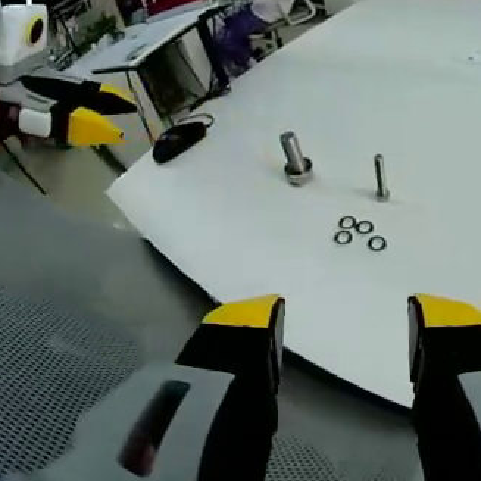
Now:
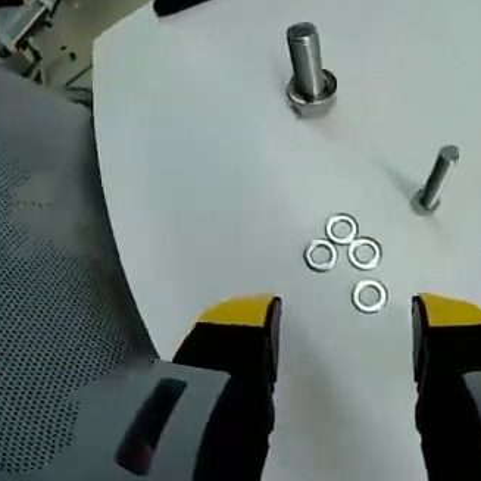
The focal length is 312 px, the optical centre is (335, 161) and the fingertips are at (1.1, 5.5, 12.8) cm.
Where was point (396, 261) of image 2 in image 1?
[381, 224]
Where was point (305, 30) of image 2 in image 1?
[289, 135]
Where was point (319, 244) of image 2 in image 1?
[340, 231]
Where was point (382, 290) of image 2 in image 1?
[382, 237]
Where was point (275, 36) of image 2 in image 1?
[258, 148]
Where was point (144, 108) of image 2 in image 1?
[189, 217]
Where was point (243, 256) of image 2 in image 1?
[300, 256]
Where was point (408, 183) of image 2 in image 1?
[367, 191]
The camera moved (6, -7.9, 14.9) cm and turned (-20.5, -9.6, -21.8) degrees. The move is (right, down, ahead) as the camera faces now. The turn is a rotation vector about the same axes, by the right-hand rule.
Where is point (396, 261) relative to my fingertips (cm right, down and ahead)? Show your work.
Match in image 1: (381, 224)
Lens distortion: small
Corrected for the turn = (381, 224) rotated by (20.5, 9.6, 21.8) degrees = (428, 137)
Shift in y = 137 - 261 = -124 px
Pixels from centre = 137 - 161 = -24 px
Depth = (focal length · move down - pixels from centre · move ahead) / shift = (312 · (-7.9) - (-24) · 14.9) / (-124) = (-2464.8 - (-357.6)) / (-124) = -2107.2 / (-124) = 17.0 cm
Right of the camera ≈ 3.5 cm
Down from the camera ≈ 5.7 cm
Offset = (right, down, depth) - fingertips = (3.5, 5.7, 17.0) - (1.1, 5.5, 12.8) = (2.4, 0.2, 4.2) cm
Between the fingers? no
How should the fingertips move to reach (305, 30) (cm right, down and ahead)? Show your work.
Match in image 1: (289, 135)
Lens distortion: small
Corrected for the turn = (289, 135) rotated by (20.5, 9.6, 21.8) degrees = (376, 10)
Shift in x = 376 - 305 = 71 px
Pixels from centre = 376 - 335 = 41 px
Depth = (focal length · move right - pixels from centre · move ahead) / shift = (312 · 6 - 41 · 14.9) / 71 = (1872 - 610.9) / 71 = 1261.1 / 71 = 17.8 cm
Right of the camera ≈ -1.8 cm
Down from the camera ≈ -8.0 cm
Offset = (right, down, depth) - fingertips = (-1.8, -8.0, 17.8) - (1.1, 5.5, 12.8) = (-2.9, -13.5, 5.0) cm
Between the fingers? no
